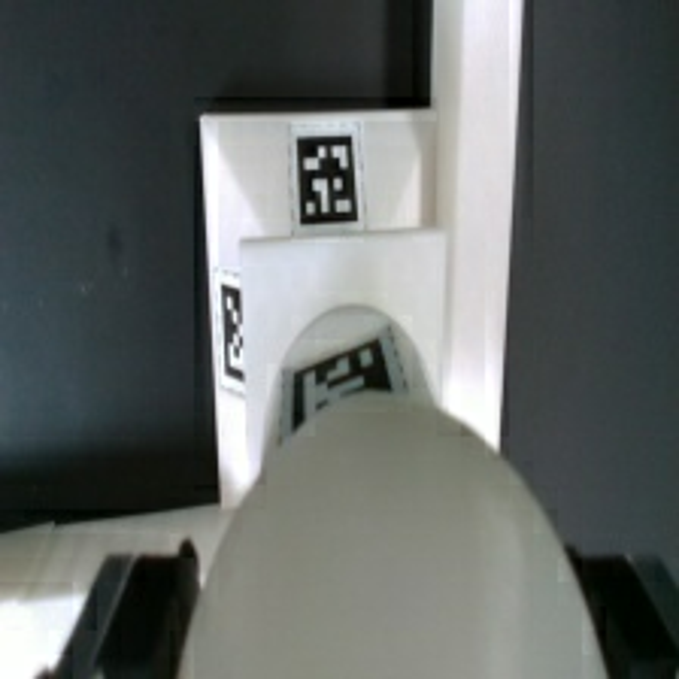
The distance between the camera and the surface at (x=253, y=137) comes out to 164 mm.
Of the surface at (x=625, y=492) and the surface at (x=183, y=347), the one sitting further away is the surface at (x=625, y=492).
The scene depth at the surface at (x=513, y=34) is 153 mm.
